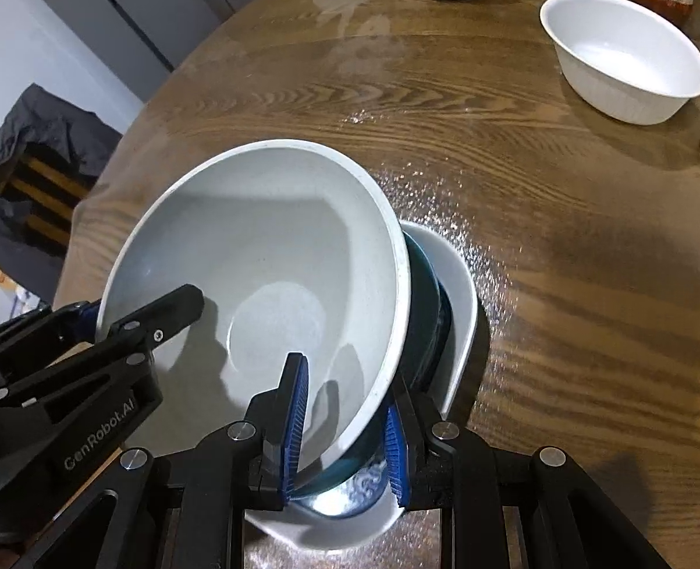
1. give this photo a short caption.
robot gripper handling stacked bowls on a wooden table
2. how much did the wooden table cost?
can't tell from the photo
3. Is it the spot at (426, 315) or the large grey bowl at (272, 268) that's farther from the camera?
That's the large grey bowl.
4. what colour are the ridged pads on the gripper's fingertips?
the ridged pads are blue.
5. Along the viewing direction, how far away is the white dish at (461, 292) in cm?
13.4 centimetres, roughly.
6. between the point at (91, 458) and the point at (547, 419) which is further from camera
the point at (547, 419)
